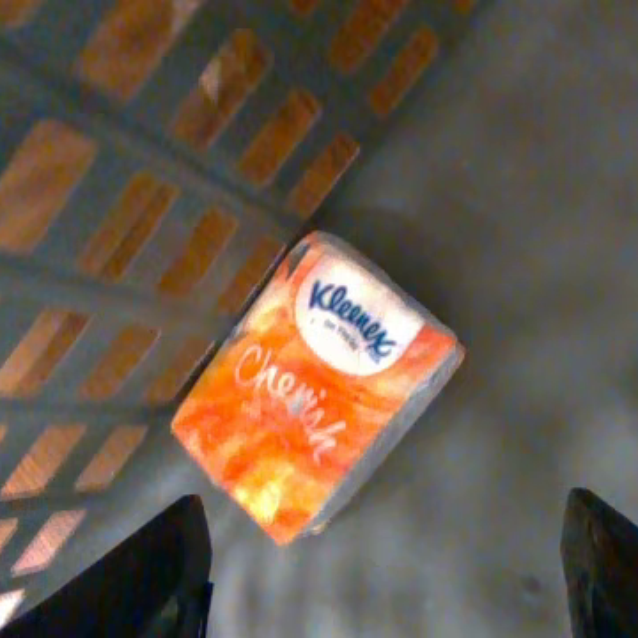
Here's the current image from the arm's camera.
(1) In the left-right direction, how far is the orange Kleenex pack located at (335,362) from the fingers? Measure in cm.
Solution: 1.4 centimeters to the left
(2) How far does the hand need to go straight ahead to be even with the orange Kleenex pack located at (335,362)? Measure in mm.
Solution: 69 millimeters
